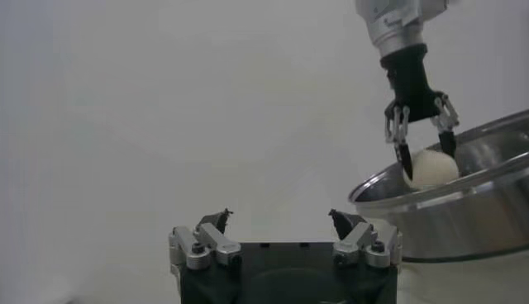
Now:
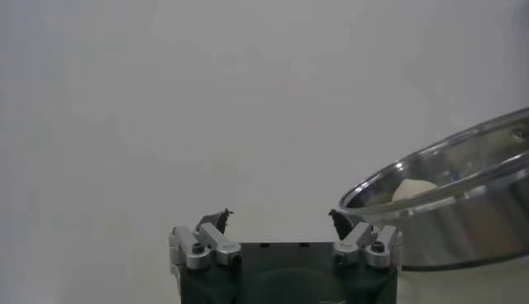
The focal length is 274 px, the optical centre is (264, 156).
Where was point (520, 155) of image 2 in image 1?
[526, 153]
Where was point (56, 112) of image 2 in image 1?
[73, 104]
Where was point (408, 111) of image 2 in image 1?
hidden
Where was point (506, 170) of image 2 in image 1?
[513, 167]
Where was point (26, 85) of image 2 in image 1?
[45, 78]
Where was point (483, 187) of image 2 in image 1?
[491, 183]
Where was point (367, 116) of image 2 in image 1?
[376, 113]
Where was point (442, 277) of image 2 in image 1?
[447, 269]
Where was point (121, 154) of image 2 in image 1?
[135, 145]
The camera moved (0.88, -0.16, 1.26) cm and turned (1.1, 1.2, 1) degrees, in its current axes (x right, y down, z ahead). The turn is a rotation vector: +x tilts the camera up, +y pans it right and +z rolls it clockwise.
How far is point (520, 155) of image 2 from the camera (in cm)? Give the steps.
In image 1: (526, 153)
Lens distortion: small
Corrected for the turn = (526, 153) rotated by (-1.1, -1.2, -1) degrees = (515, 154)
Disparity in x = 515 - 520 = -5 px, too small to triangulate
Depth by eye ≈ 21.7 cm
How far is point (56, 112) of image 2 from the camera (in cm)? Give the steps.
In image 1: (73, 104)
Lens distortion: small
Corrected for the turn = (73, 104) rotated by (-1.1, -1.2, -1) degrees = (64, 112)
Disparity in x = 64 - 56 = 8 px, too small to triangulate
Depth by eye ≈ 57.1 cm
